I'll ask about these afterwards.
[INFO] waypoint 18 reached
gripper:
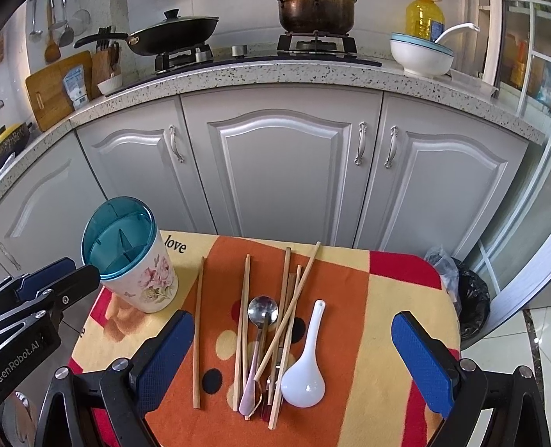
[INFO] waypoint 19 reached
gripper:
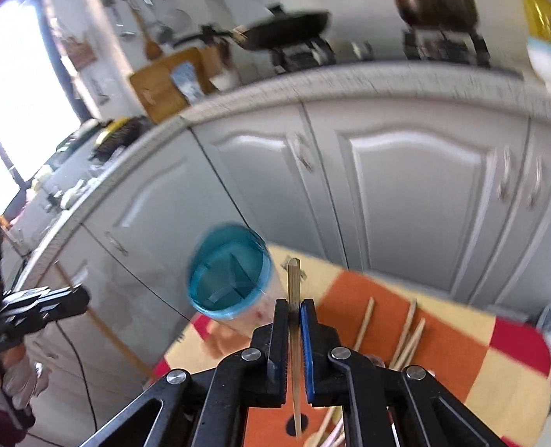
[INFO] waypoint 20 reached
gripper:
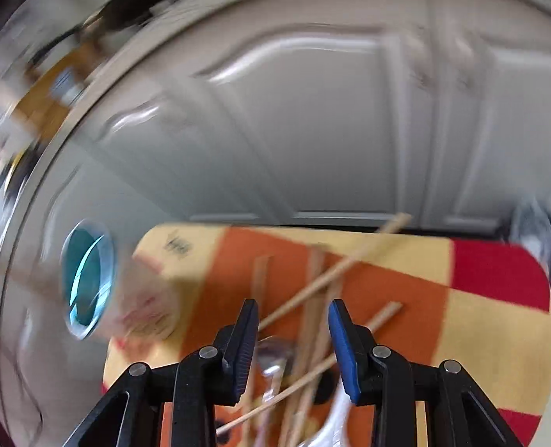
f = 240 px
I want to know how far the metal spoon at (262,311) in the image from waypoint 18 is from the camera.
The metal spoon at (262,311) in the image from waypoint 18 sits about 29.8 cm away.

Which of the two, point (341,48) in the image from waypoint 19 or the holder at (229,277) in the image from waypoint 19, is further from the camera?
The farther one is point (341,48) in the image from waypoint 19.

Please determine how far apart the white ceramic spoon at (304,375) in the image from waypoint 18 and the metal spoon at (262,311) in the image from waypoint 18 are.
10.0 cm or so.

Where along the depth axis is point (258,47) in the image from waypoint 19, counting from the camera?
It's 57.9 cm away.

